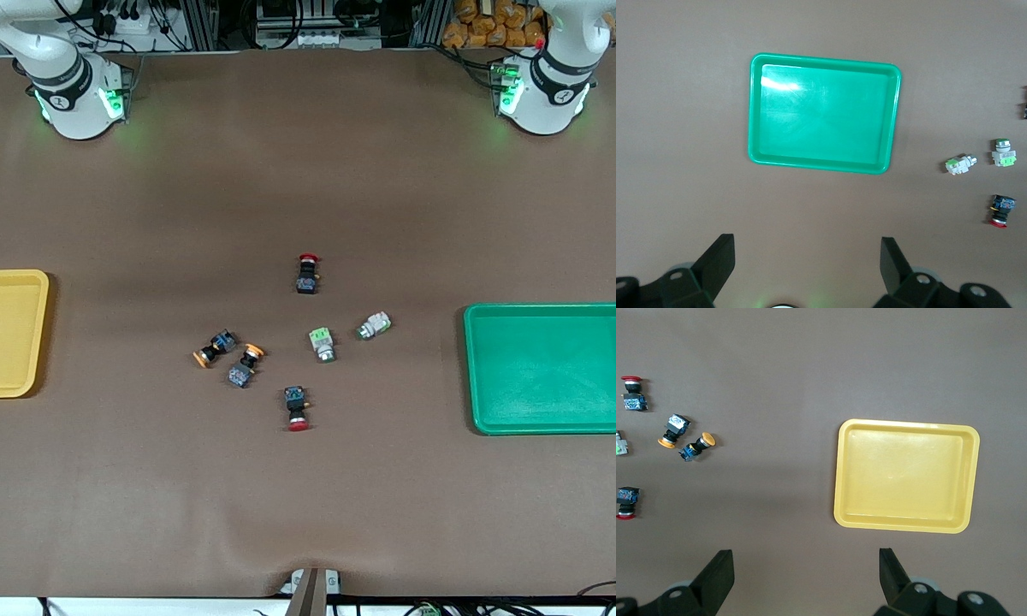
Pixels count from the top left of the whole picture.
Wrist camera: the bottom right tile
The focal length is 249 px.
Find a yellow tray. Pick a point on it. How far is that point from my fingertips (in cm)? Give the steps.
Where the fingertips would meet: pixel (806, 553), depth ≈ 16.4 cm
Yellow tray: pixel (905, 424), depth ≈ 59.1 cm
Ahead = object depth - fingertip depth = 59.1 - 16.4 = 42.7 cm
Right of the fingertips ≈ 20.7 cm
Down from the fingertips ≈ -15.2 cm
Total distance = sqrt(ahead^2 + right^2 + down^2) = sqrt(42.7^2 + 20.7^2 + (-15.2)^2) = 49.8 cm
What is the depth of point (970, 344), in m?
0.58
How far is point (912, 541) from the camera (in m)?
0.64
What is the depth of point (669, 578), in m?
0.67
